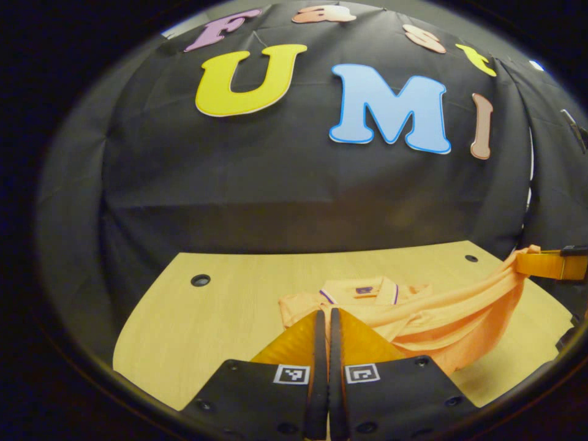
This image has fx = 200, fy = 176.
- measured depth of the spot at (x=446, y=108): 36 centimetres.
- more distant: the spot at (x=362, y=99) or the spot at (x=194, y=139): The spot at (x=194, y=139).
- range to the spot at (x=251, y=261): 55 centimetres.
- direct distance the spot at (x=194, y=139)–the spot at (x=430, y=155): 69 centimetres.
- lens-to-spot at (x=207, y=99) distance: 44 centimetres.
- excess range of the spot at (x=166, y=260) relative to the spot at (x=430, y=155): 20 centimetres.
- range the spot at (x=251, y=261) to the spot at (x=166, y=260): 39 centimetres.
